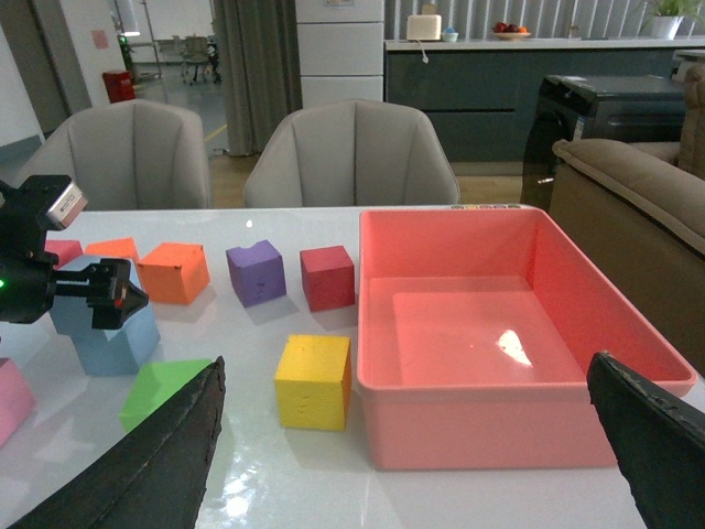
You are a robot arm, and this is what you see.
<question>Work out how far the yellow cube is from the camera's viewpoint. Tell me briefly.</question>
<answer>It's roughly 38 cm from the lens.</answer>
